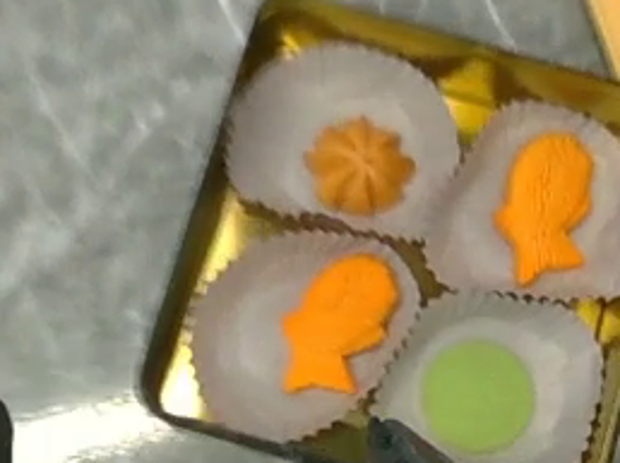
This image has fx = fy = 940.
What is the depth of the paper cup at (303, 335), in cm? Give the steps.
Actual size ≈ 7.2 cm
Edge pixels: (210, 282), (379, 378)
Apparent size = √((379 - 210)² + (378 - 282)²) = 194 px
Distance = focal length · actual size / apparent size = 940 · 7.2 / 194 = 34.9 cm
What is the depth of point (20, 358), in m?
0.391
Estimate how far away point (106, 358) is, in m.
0.391
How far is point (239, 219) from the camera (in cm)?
35.7
